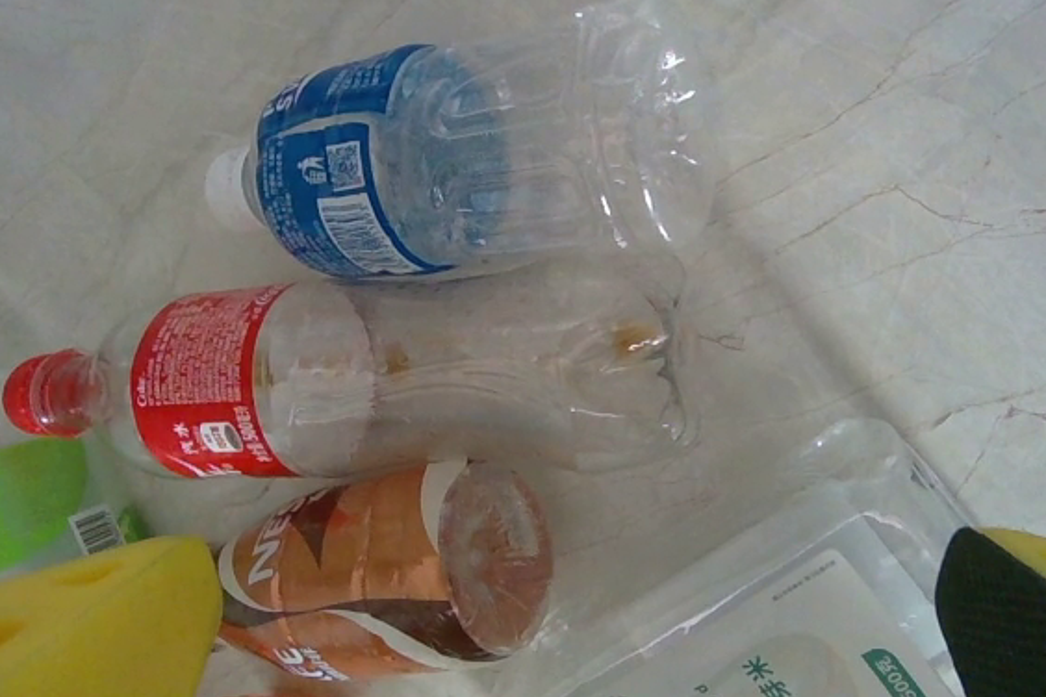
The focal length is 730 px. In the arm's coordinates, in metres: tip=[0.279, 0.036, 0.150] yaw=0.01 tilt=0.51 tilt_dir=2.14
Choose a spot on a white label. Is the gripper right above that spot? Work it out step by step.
White label: pixel (807, 658)
Going straight down, the gripper lands at: (683, 420)
Offset right in the image ≈ 0.030 m
Offset up in the image ≈ -0.054 m
Image right, in the arm's axes = (cos(yaw), sin(yaw)) = (cos(0.01), sin(0.01)) = (1.000, 0.010)
Image up, in the arm's axes = (-sin(yaw), cos(yaw)) = (-0.010, 1.000)
Move = offset right × image right + offset up × image up = 0.030 × (1.000, 0.010) + (-0.054) × (-0.010, 1.000) = (0.031, -0.054) m
Goal = tip + move = (0.279, 0.036) + (0.031, -0.054) = (0.310, -0.018) m
Length of the move = √(0.031² + (-0.054)²) = 0.062 m
Lined up (within 0.02 m)? 0.062 ≥ 0.02, so no
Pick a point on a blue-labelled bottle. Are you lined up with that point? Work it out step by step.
Blue-labelled bottle: pixel (477, 158)
Going straight down, the gripper lands at: (683, 420)
Offset right in the image ≈ -0.045 m
Offset up in the image ≈ 0.065 m
Image right, in the arm's axes = (cos(yaw), sin(yaw)) = (cos(0.01), sin(0.01)) = (1.000, 0.010)
Image up, in the arm's axes = (-sin(yaw), cos(yaw)) = (-0.010, 1.000)
Move = offset right × image right + offset up × image up = -0.045 × (1.000, 0.010) + 0.065 × (-0.010, 1.000) = (-0.046, 0.065) m
Goal = tip + move = (0.279, 0.036) + (-0.046, 0.065) = (0.233, 0.101) m
Length of the move = √((-0.046)² + 0.065²) = 0.080 m
Lined up (within 0.02 m)? 0.080 ≥ 0.02, so no
